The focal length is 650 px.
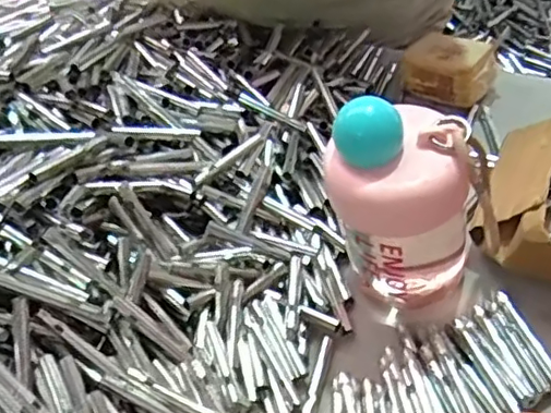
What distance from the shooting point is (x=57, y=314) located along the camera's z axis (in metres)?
0.440

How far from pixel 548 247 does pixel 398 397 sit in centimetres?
13.6

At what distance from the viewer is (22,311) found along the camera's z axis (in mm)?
432

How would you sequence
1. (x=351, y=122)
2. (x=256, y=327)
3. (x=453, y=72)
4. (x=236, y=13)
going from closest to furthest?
(x=351, y=122)
(x=256, y=327)
(x=453, y=72)
(x=236, y=13)

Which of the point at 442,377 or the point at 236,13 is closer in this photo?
the point at 442,377

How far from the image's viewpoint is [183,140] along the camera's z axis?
549 millimetres

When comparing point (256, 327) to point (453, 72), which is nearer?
point (256, 327)

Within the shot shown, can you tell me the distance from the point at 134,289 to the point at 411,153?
214mm

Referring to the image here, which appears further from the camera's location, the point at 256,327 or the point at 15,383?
the point at 256,327

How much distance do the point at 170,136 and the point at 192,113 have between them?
0.037 m

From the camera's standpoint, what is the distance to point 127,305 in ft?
1.495

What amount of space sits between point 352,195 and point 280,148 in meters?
0.193

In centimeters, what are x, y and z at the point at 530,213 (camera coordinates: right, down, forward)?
(17.6, 0.4, 42.6)

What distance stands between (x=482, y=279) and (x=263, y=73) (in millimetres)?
313

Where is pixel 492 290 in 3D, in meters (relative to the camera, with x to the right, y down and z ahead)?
(0.159, 0.061, 0.456)

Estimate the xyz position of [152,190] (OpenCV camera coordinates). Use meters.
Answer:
(-0.090, -0.012, 0.512)

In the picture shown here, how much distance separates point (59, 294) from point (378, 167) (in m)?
0.221

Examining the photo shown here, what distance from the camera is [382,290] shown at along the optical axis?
0.462 meters

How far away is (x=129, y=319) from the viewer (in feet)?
1.470

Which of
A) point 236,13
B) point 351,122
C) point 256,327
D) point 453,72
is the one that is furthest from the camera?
point 236,13

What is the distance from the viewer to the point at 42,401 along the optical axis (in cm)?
41.8

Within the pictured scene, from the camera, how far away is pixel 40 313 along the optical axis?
0.442m

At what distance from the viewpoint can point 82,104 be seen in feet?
1.846
